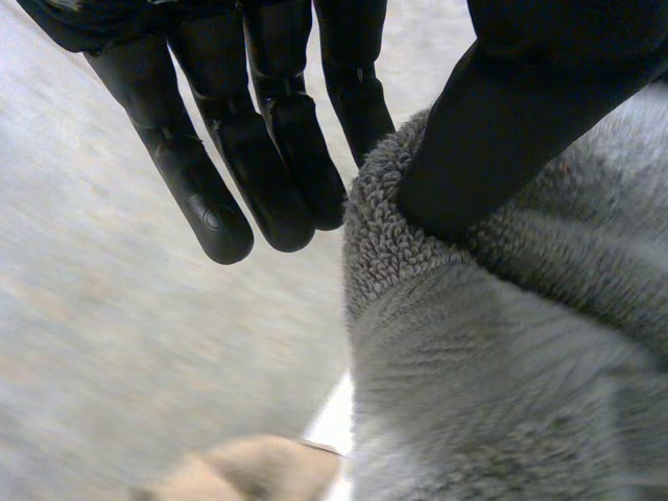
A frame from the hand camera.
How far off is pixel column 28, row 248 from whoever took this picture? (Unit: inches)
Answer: 22.4 in or so.
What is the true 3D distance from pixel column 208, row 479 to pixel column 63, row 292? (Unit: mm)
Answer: About 334 mm apart.
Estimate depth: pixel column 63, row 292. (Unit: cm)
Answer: Roughly 57.9 cm from the viewpoint.
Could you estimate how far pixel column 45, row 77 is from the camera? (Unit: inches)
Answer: Roughly 23.0 in from the viewpoint.
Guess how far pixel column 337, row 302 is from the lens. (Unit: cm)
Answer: Depth: 70.3 cm.
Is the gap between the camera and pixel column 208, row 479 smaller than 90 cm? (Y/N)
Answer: Y
